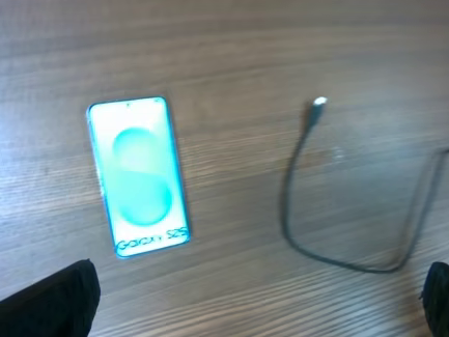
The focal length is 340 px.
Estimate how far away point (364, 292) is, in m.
0.415
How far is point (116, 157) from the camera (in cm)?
31.0
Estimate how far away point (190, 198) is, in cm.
34.0
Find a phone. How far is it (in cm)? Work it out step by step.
Pixel: (131, 123)
Edge pixels: (125, 101), (153, 250)
Span in the image = sqrt((153 - 125)**2 + (250 - 101)**2) = 152 px
Real span ~ 14.3 cm
Depth = focal length * real span / span in the image = 340 * 14.3 / 152 = 32.0 cm
